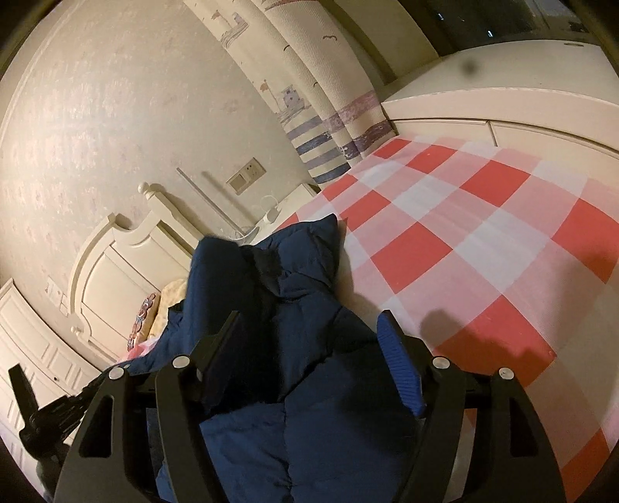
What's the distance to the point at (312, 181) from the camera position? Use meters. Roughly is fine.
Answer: The camera is 1.09m from the point at (312, 181).
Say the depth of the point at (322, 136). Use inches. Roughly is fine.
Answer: Its depth is about 27in.
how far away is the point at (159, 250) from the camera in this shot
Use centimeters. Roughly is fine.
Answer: I'd estimate 105cm.
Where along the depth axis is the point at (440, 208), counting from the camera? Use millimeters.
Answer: 193mm or so.
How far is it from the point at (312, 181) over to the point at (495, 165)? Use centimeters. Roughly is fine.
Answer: Roughly 97cm.
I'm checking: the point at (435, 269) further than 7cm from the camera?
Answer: yes
